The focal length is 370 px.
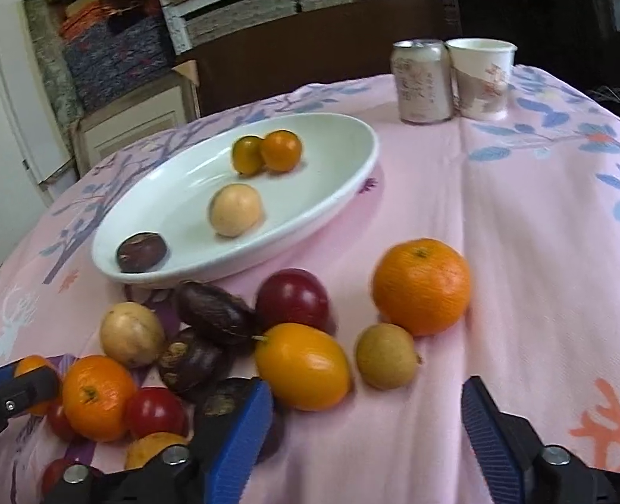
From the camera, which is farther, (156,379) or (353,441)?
(156,379)

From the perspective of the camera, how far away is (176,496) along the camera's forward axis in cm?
5.8

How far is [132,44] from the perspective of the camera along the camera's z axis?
3.858 feet

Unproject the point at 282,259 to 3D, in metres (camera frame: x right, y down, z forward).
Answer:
(-0.018, 0.005, 0.240)

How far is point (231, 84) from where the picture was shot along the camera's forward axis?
1.14 meters

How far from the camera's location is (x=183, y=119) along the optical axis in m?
1.18

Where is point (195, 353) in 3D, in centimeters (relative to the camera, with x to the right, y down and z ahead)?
(-5.8, 4.8, 17.1)

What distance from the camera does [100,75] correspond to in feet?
4.13

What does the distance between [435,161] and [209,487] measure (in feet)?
0.96

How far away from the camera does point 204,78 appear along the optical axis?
1142 millimetres

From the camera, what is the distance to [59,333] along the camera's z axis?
25.8 cm

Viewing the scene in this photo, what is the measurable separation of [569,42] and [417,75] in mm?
2372

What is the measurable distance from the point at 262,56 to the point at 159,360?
3.748 ft

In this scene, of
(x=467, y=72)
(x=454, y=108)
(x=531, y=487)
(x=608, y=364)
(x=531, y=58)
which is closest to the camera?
(x=531, y=487)

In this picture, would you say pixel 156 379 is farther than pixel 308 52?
No

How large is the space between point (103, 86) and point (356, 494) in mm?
1706

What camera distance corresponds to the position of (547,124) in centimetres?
29.5
